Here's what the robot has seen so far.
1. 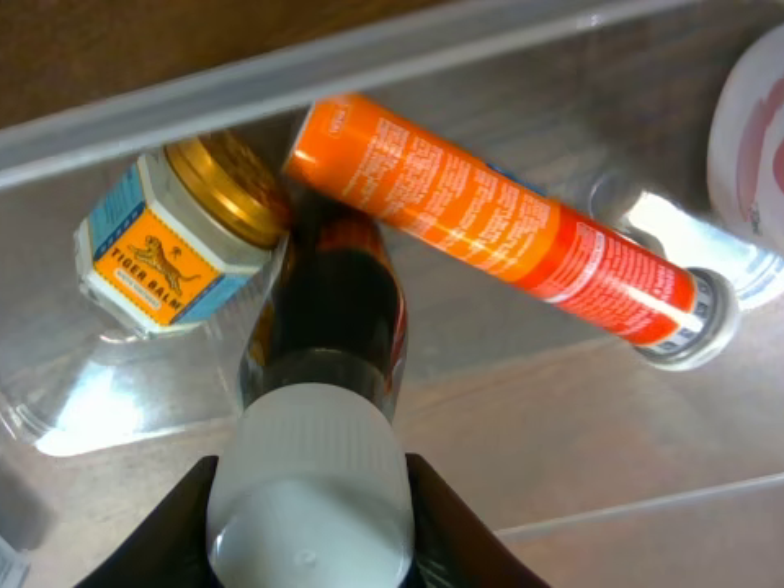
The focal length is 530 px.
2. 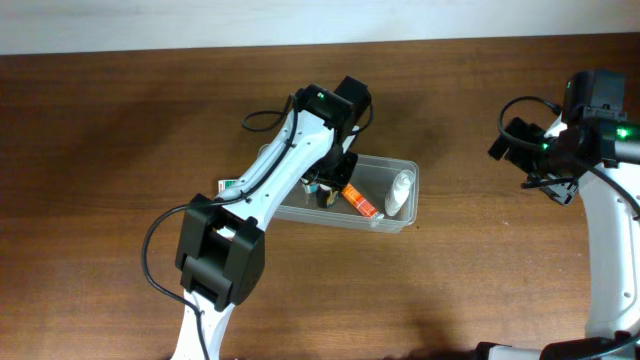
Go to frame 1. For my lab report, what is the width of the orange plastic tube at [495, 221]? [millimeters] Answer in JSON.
{"estimate_mm": 25}

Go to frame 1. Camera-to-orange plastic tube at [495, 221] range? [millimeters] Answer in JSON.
{"estimate_mm": 140}

